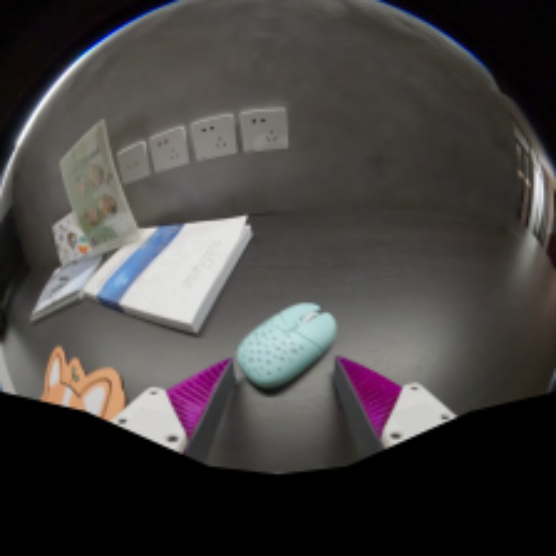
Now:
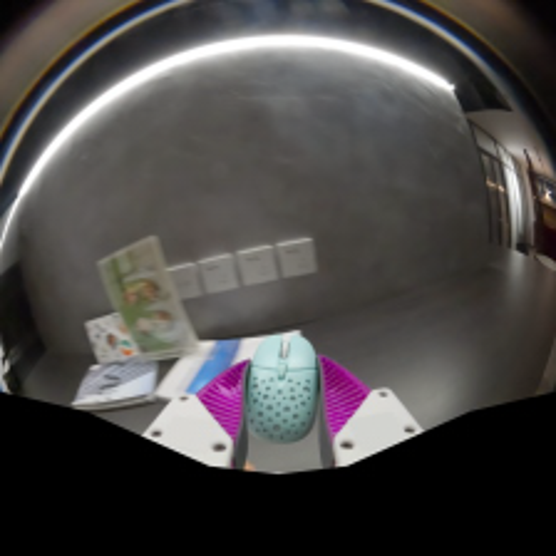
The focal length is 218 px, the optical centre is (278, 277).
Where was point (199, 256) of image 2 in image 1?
[152, 133]
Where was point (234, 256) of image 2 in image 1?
[187, 128]
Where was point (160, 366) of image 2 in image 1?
[102, 259]
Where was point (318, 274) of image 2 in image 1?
[289, 152]
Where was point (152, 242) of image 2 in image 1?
[102, 125]
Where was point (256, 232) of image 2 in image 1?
[215, 100]
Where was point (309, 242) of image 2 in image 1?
[281, 112]
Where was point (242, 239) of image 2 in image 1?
[197, 109]
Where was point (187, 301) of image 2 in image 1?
[134, 184]
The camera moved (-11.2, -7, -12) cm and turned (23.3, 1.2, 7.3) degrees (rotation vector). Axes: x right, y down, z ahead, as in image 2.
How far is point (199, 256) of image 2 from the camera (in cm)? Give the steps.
In image 1: (152, 133)
Lens distortion: too large to triangulate
Depth by eye ≈ 53.1 cm
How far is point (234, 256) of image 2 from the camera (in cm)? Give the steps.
In image 1: (187, 128)
Lens distortion: too large to triangulate
Depth by eye ≈ 53.7 cm
